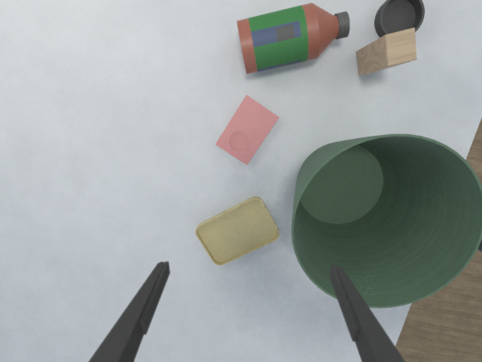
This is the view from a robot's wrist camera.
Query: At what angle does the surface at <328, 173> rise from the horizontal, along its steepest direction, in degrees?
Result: 0
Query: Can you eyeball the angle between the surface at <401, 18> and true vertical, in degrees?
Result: 90
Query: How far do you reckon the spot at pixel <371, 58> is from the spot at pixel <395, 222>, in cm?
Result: 23
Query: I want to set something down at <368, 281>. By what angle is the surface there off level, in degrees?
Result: 81
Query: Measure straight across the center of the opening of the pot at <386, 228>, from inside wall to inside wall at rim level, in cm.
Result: 19
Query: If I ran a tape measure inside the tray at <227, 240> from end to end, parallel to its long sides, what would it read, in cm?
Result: 13
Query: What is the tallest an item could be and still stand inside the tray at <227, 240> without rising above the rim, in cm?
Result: 1
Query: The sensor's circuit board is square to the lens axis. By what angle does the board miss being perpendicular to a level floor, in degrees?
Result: 75
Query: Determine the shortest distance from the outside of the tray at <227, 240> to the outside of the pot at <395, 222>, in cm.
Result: 5
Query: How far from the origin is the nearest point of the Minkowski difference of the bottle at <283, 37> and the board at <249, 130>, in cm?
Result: 3
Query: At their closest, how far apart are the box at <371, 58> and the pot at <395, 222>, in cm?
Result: 8
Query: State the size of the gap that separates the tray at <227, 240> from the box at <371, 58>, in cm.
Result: 24
